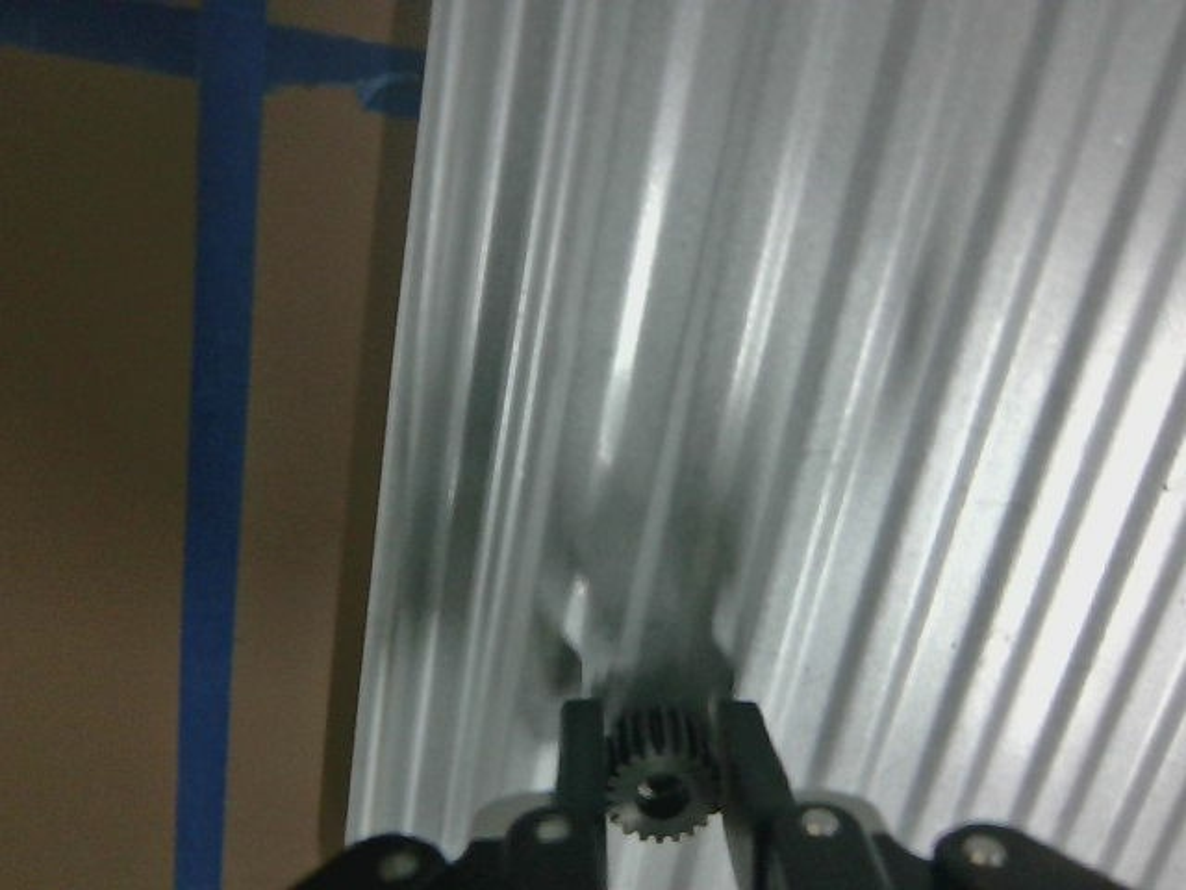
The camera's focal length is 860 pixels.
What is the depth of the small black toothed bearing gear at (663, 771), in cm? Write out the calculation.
Physical size ≈ 2.2 cm
Edge pixels: (663, 709), (663, 839)
Apparent size = 839 - 709 = 130 px
Distance from the camera = focal length · physical size / apparent size = 860 · 2.2 / 130 = 14.6 cm
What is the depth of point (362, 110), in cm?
13.2
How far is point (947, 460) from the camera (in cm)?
14.5
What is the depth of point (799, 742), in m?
0.16
